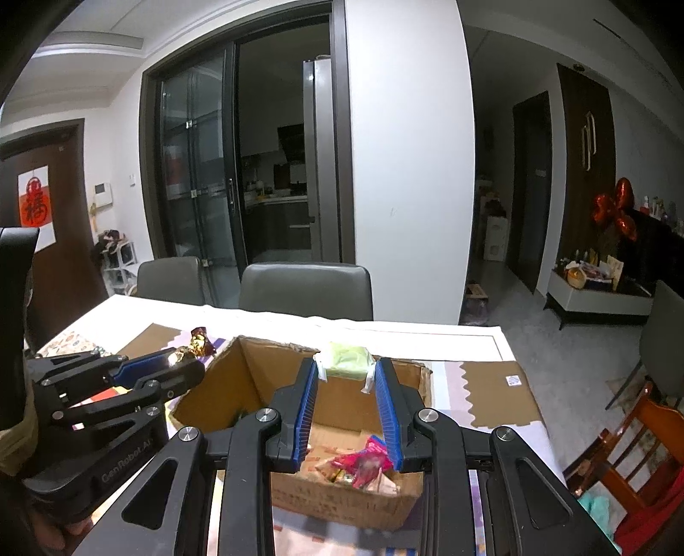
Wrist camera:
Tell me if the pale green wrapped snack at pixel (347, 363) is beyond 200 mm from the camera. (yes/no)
No.
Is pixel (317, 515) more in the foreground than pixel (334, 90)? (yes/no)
Yes.
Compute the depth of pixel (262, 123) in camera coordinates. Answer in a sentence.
It's 2919 mm away.
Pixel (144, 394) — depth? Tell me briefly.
98 mm or so.
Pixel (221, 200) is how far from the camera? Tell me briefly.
Estimated at 1472 mm.
